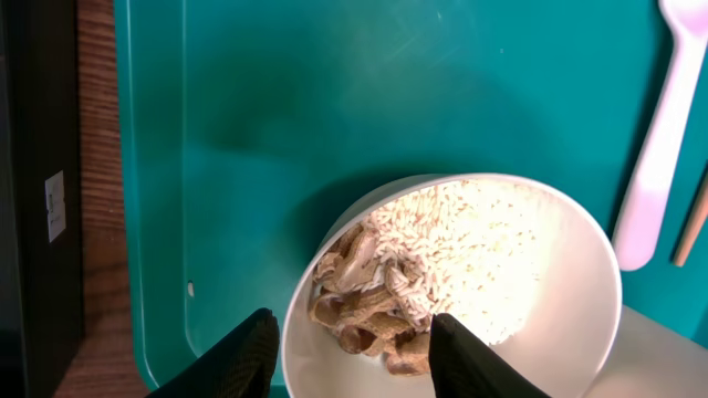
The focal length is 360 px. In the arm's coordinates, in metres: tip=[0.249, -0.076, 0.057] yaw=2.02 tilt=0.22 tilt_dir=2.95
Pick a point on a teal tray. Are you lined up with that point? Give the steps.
Teal tray: pixel (299, 101)
Going straight down, the gripper lands at: (338, 262)
Offset right in the image ≈ -0.013 m
Offset up in the image ≈ 0.056 m
Image right, in the arm's axes = (cos(yaw), sin(yaw)) = (cos(2.02), sin(2.02)) = (-0.434, 0.901)
Image up, in the arm's axes = (-sin(yaw), cos(yaw)) = (-0.901, -0.434)
Move = offset right × image right + offset up × image up = -0.013 × (-0.434, 0.901) + 0.056 × (-0.901, -0.434) = (-0.045, -0.036) m
Target = tip + move = (0.249, -0.076) + (-0.045, -0.036) = (0.204, -0.112) m
Distance to move = √((-0.045)² + (-0.036)²) = 0.058 m
Lined up (within 0.02 m)? 0.058 ≥ 0.02, so no
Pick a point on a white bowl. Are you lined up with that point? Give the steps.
White bowl: pixel (556, 352)
Going straight down, the gripper lands at: (338, 262)
Offset right in the image ≈ 0.087 m
Offset up in the image ≈ -0.039 m
Image right, in the arm's axes = (cos(yaw), sin(yaw)) = (cos(2.02), sin(2.02)) = (-0.434, 0.901)
Image up, in the arm's axes = (-sin(yaw), cos(yaw)) = (-0.901, -0.434)
Move = offset right × image right + offset up × image up = 0.087 × (-0.434, 0.901) + (-0.039) × (-0.901, -0.434) = (-0.003, 0.095) m
Target = tip + move = (0.249, -0.076) + (-0.003, 0.095) = (0.246, 0.019) m
Distance to move = √((-0.003)² + 0.095²) = 0.095 m
Lined up (within 0.02 m)? 0.095 ≥ 0.02, so no
